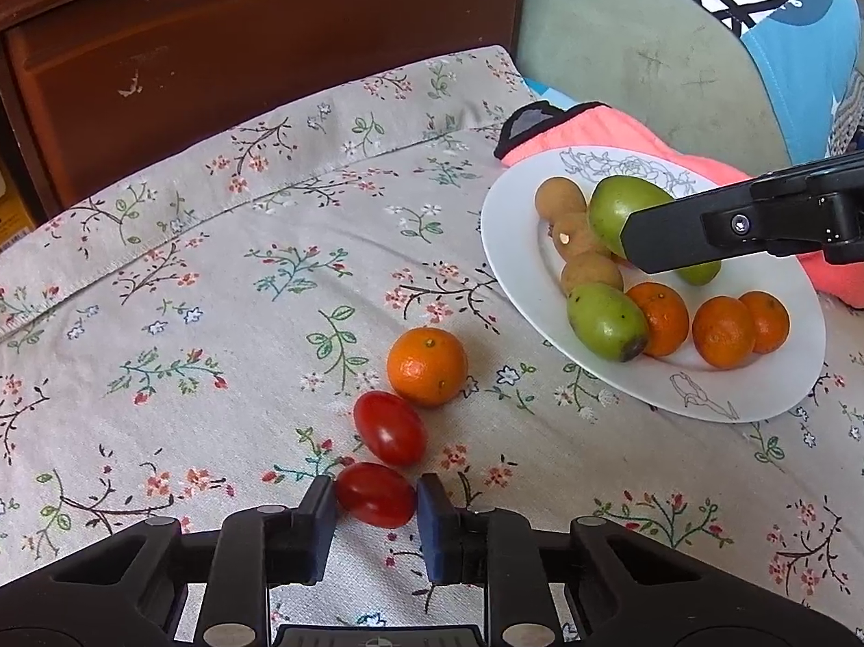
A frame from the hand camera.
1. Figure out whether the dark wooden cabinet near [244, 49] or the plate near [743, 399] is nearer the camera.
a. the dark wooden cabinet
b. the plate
b
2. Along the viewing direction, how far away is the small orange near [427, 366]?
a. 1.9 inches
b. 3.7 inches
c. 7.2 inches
c
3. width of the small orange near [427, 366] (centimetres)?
3.0 centimetres.
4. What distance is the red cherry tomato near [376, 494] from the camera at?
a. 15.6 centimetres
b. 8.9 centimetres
a
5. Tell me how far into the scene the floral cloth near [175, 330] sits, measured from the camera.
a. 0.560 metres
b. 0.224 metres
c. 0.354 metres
b
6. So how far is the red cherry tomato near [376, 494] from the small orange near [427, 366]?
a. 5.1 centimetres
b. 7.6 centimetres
a
